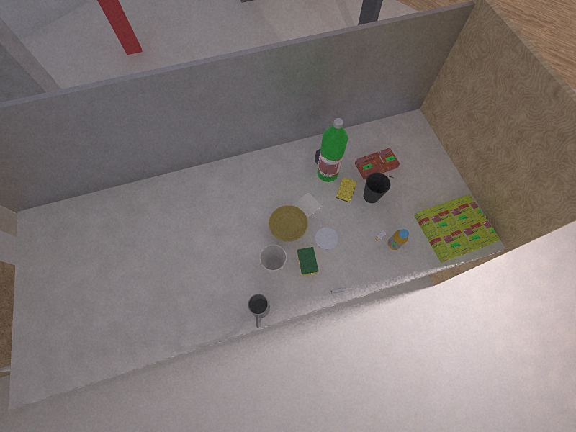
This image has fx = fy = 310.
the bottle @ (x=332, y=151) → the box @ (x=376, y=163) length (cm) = 28.0
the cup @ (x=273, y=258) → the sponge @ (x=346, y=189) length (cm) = 39.7
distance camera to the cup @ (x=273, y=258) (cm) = 114.1
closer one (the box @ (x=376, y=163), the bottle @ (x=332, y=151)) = bottle
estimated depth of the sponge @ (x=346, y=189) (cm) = 123.2
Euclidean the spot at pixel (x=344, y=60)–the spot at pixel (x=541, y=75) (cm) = 55.7
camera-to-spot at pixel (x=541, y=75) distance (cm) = 86.1
